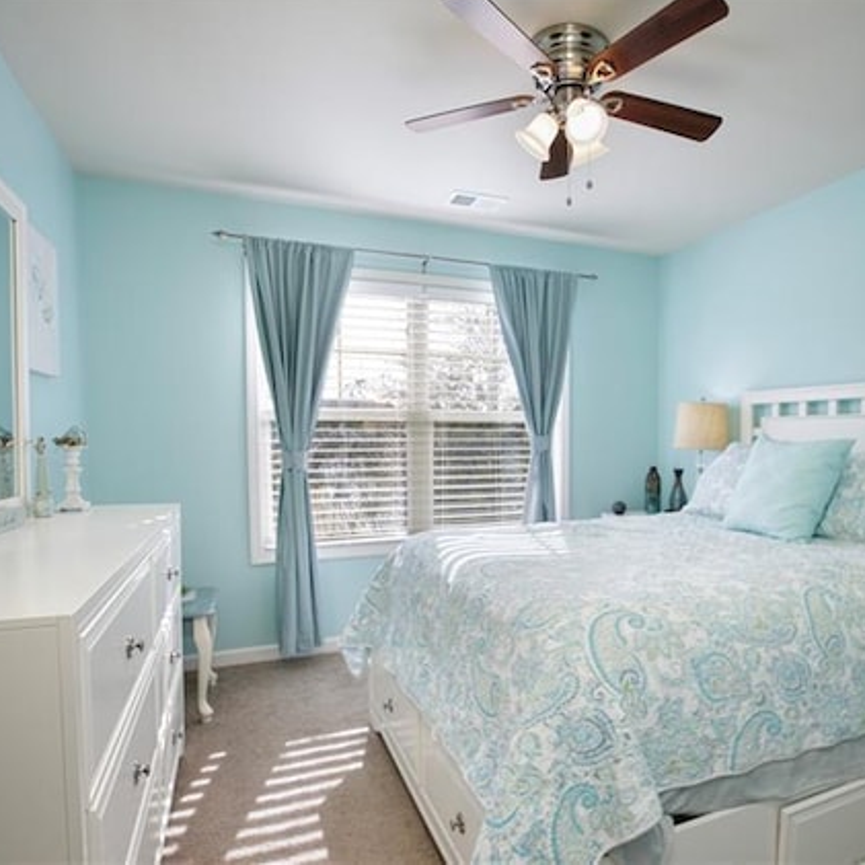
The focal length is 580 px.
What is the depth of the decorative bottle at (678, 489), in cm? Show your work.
Edges: (681, 467), (675, 511)
Physical size ≈ 29.1 cm
Size in the image = √((681 - 675)² + (511 - 467)²) = 44 px
Distance from the camera = focal length × physical size / size in the image = 580 × 29.1 / 44 = 383.6 cm
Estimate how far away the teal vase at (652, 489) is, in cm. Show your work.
Edges: (652, 465), (652, 513)
Physical size ≈ 32.5 cm
Size in the image = 513 - 465 = 48 px
Distance from the camera = focal length × physical size / size in the image = 580 × 32.5 / 48 = 392.7 cm
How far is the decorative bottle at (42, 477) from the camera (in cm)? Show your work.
Edges: (42, 437), (42, 517)
Physical size ≈ 28.0 cm
Size in the image = 517 - 437 = 80 px
Distance from the camera = focal length × physical size / size in the image = 580 × 28.0 / 80 = 203.0 cm
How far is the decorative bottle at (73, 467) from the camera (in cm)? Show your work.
Edges: (69, 427), (72, 512)
Physical size ≈ 31.2 cm
Size in the image = √((72 - 69)² + (512 - 427)²) = 85 px
Distance from the camera = focal length × physical size / size in the image = 580 × 31.2 / 85 = 212.9 cm
